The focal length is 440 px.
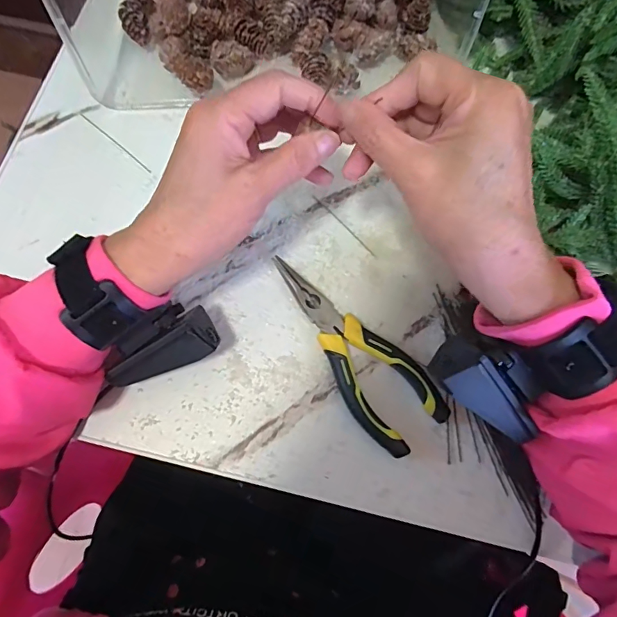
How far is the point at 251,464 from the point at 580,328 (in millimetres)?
209

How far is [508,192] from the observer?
20.0 centimetres

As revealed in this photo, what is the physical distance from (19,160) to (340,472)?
0.34 meters

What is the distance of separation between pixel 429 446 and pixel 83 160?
359 millimetres

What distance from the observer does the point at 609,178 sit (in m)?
0.28

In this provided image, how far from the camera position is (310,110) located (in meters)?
0.24

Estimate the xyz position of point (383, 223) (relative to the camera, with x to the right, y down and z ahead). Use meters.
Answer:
(0.059, -0.067, 0.349)

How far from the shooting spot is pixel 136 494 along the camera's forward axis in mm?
479

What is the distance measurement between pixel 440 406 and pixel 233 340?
5.88 inches

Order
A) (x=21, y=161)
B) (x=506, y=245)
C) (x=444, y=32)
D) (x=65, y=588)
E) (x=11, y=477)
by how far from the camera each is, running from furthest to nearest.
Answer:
(x=65, y=588) → (x=444, y=32) → (x=21, y=161) → (x=11, y=477) → (x=506, y=245)

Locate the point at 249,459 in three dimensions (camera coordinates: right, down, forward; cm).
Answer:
(-4.0, 10.1, 29.6)

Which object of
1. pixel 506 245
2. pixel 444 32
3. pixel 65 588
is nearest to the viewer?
pixel 506 245

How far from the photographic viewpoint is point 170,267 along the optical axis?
0.767ft

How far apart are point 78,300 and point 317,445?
173mm

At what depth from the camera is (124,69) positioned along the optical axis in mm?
383

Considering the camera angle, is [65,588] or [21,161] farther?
[65,588]

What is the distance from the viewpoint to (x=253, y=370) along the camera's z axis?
12.28 inches

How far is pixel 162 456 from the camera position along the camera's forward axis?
0.967 feet

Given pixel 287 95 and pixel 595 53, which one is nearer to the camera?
pixel 287 95

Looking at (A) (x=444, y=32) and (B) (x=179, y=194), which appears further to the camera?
(A) (x=444, y=32)

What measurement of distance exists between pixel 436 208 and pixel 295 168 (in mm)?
78

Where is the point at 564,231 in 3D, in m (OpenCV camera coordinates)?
(0.170, -0.051, 0.295)

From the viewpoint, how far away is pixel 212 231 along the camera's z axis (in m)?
0.23
